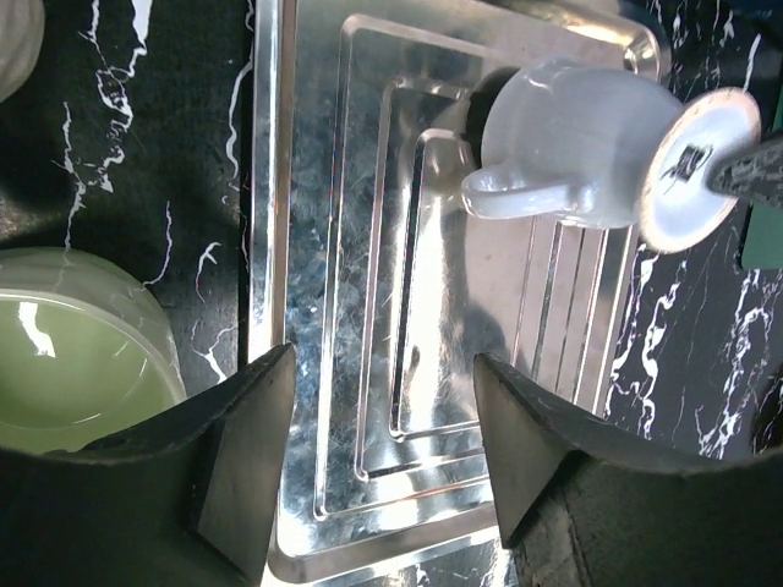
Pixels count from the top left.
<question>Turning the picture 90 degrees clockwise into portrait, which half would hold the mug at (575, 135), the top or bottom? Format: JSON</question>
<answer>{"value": "bottom"}</answer>
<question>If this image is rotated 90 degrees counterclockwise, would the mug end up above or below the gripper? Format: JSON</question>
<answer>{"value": "above"}</answer>
